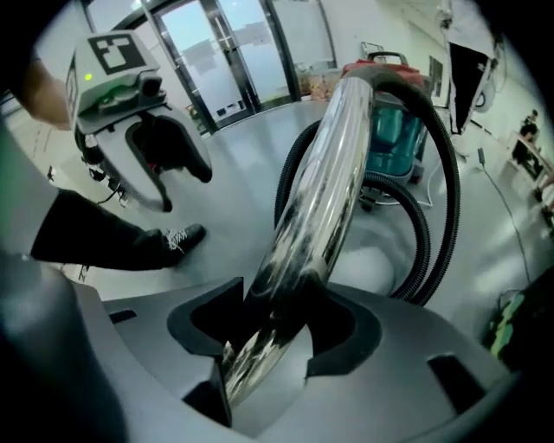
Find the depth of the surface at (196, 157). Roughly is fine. 13 cm
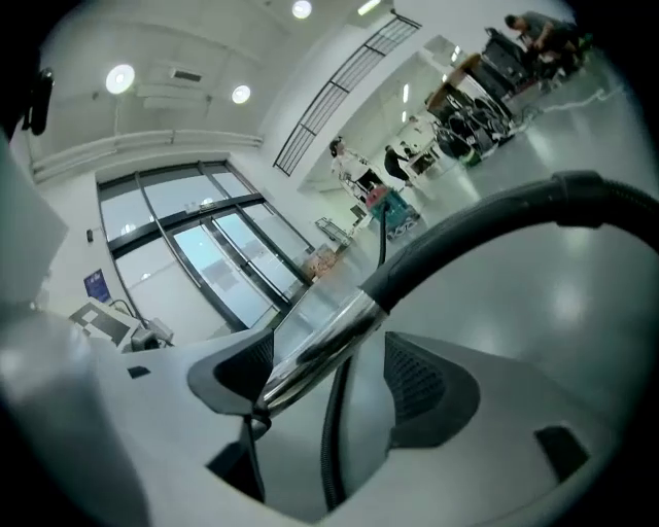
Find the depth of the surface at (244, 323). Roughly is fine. 212 cm
